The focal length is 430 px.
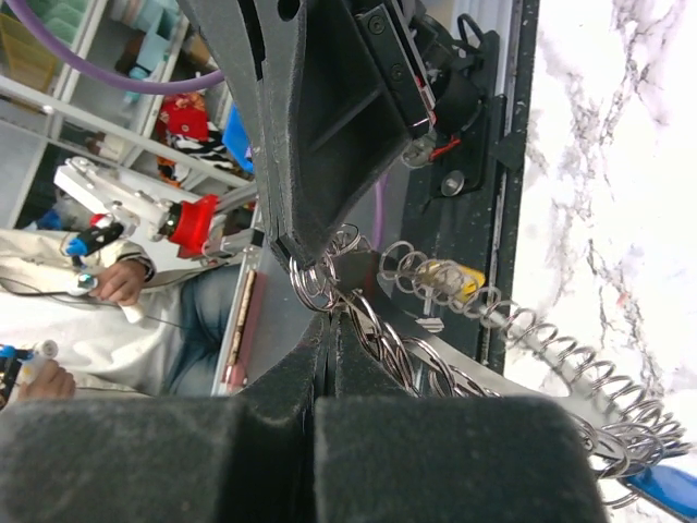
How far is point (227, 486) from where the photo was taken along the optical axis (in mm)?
36

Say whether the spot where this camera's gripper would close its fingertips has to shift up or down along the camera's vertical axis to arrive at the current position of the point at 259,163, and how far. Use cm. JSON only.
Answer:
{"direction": "up", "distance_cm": 5.0}

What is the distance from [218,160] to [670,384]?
2107 mm

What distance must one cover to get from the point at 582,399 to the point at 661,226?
13.8 cm

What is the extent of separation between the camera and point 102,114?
193.6cm

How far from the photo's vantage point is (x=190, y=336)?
3.535ft

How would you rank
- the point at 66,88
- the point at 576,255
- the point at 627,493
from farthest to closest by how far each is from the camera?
the point at 66,88 → the point at 576,255 → the point at 627,493

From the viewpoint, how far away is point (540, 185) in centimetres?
39.4

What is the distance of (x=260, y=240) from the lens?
830 millimetres

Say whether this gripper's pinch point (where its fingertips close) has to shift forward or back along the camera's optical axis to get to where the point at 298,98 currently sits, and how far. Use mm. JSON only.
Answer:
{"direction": "back", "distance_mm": 20}

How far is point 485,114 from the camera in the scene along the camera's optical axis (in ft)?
1.520

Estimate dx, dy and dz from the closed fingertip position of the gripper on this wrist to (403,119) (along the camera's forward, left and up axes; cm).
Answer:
(1.8, -2.6, 7.6)

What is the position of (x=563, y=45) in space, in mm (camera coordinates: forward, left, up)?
(416, -209, 215)

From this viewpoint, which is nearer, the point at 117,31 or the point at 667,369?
the point at 667,369

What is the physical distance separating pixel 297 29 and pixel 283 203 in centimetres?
5.5

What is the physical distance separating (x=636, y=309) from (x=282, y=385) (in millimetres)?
310

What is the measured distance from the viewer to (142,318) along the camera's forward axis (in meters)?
1.029

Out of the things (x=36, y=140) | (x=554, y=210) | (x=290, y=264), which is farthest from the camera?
(x=36, y=140)

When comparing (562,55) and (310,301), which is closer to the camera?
(310,301)

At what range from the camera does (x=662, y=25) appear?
346 mm

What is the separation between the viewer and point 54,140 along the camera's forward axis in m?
1.938

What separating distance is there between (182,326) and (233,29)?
103.3cm

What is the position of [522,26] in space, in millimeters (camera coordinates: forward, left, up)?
(472, -190, 264)

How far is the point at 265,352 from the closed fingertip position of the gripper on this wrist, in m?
0.587

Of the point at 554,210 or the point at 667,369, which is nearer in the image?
the point at 667,369

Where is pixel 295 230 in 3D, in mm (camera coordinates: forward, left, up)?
(119, 15, 9)

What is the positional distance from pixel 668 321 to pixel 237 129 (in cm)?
77.4
